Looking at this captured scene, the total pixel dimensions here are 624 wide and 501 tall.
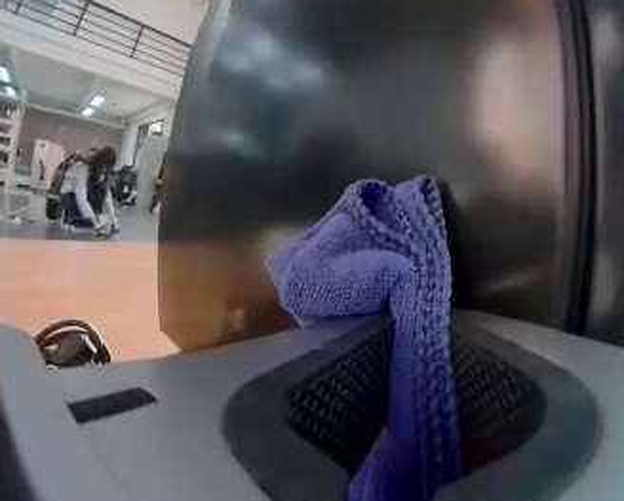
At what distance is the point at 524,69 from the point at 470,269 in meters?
0.086

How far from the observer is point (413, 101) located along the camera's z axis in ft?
0.353

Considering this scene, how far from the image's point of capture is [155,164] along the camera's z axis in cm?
625.7

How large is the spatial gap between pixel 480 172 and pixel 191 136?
0.253 metres

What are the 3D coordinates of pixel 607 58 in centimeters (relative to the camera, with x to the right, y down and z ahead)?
(9.9, -6.3, 4.8)

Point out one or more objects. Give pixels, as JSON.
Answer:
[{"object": "cloth", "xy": [373, 248]}]

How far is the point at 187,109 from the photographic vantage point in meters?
0.268

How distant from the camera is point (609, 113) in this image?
5.4 cm

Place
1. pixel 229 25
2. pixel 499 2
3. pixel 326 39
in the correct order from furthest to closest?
pixel 229 25 > pixel 326 39 > pixel 499 2

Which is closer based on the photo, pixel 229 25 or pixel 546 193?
pixel 546 193

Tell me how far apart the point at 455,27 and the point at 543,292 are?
0.117 meters

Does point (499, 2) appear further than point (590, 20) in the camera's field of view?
Yes

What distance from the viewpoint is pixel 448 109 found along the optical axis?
0.318 feet

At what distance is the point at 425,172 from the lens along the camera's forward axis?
108mm

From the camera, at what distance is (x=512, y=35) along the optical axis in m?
0.071

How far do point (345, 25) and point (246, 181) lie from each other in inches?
4.63

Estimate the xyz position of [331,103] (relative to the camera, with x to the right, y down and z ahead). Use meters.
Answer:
(0.007, -0.076, 0.141)

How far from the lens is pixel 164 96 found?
5.752 m
